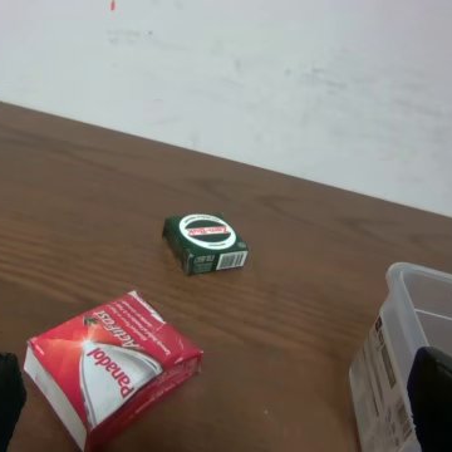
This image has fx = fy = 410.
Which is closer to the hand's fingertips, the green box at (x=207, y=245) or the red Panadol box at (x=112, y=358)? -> the red Panadol box
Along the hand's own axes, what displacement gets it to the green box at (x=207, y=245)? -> right by 2 mm, then down by 108 mm, then forward by 259 mm
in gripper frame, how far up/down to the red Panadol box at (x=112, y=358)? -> down by 104 mm
